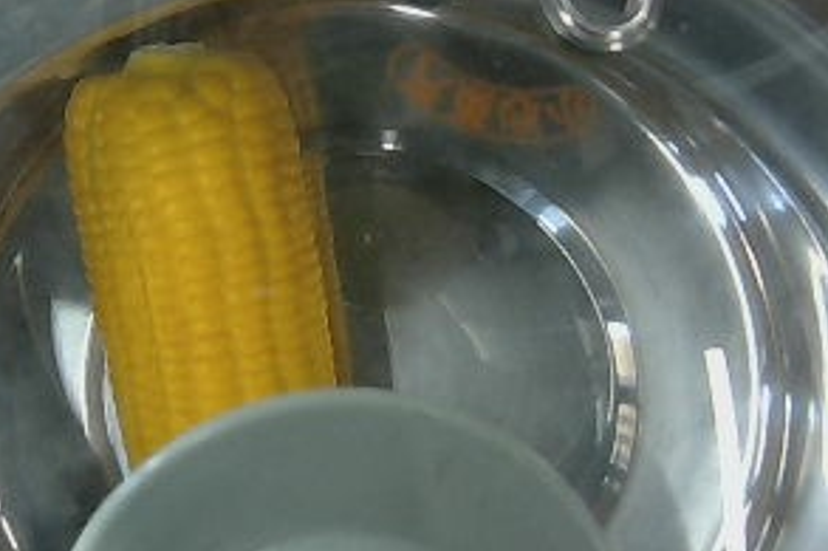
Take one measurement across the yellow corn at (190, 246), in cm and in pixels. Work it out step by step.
Physical size ≈ 4.8 cm
Endpoints: (89, 267), (324, 220)
Size in pixels = √((324 - 89)² + (267 - 220)²) = 240 px
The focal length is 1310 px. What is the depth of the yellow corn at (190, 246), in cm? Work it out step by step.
Distance from the camera = focal length · physical size / size in pixels = 1310 · 4.8 / 240 = 26.2 cm
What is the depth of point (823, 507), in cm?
22.8
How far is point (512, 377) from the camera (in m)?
0.29
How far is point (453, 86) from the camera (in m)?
0.25
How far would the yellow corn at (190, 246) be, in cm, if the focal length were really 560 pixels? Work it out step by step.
Distance from the camera = focal length · physical size / size in pixels = 560 · 4.8 / 240 = 11.2 cm
